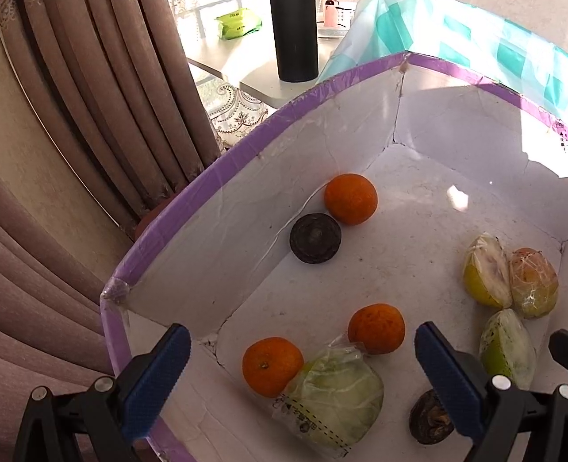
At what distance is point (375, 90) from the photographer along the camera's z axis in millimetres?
203

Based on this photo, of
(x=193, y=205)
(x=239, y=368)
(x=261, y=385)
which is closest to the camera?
(x=193, y=205)

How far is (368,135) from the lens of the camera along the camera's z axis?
0.779 feet

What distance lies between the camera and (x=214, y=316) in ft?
0.630

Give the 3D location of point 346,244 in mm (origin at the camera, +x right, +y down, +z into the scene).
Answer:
(53, 12, 227)

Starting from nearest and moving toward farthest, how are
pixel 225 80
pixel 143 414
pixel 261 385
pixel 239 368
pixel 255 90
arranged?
pixel 143 414 < pixel 261 385 < pixel 239 368 < pixel 255 90 < pixel 225 80

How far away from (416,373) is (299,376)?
0.092 m

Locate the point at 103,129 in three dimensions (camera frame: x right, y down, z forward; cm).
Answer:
(-42.7, -24.3, 50.7)

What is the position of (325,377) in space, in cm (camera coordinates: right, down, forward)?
(2.2, 8.0, 13.3)

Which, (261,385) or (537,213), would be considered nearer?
(261,385)

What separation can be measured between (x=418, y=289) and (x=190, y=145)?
66.6cm

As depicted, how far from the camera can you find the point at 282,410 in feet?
0.396

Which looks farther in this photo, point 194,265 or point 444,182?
point 444,182

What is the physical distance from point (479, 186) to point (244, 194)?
0.248m

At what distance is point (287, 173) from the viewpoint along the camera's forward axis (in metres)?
0.185

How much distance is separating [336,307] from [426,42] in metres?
0.328

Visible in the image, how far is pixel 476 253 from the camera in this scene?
16.1 centimetres

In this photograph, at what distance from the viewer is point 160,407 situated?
0.233 feet

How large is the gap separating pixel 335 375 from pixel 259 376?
48 mm

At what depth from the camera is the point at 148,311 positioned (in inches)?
5.08

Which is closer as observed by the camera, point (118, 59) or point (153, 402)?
point (153, 402)

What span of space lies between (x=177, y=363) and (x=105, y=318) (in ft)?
0.123

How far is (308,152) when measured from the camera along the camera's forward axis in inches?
7.58
